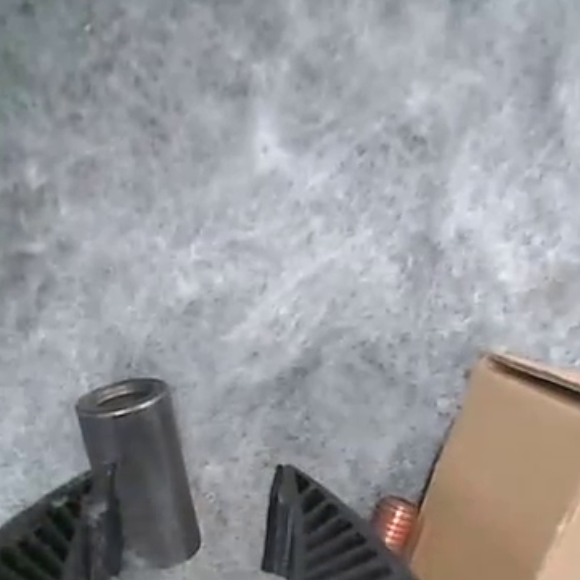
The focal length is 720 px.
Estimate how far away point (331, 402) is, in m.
0.160
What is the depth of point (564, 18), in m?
0.157
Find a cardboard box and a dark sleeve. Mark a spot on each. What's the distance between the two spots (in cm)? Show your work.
Cardboard box: pixel (566, 498), depth: about 13.4 cm
Dark sleeve: pixel (138, 466), depth: about 13.7 cm
Gap across the image: about 7.9 cm
Depth gap = 13.7 - 13.4 = 0.3 cm
Straight-line distance = sqrt(gap across the image^2 + depth gap^2) = sqrt(7.9^2 + 0.3^2) = 7.9 cm
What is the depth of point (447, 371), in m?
0.167
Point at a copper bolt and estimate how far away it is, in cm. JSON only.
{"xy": [397, 521], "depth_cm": 16.4}
